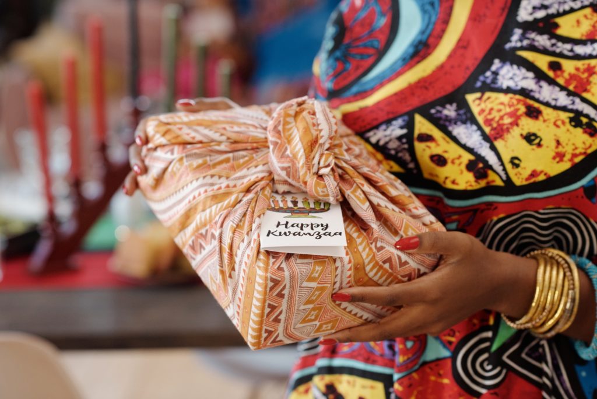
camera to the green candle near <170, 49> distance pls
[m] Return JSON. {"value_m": 1.492}
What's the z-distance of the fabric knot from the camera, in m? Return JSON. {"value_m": 0.904}
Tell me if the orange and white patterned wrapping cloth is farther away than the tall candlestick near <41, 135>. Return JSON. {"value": false}
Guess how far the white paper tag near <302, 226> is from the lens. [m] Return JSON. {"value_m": 0.890}
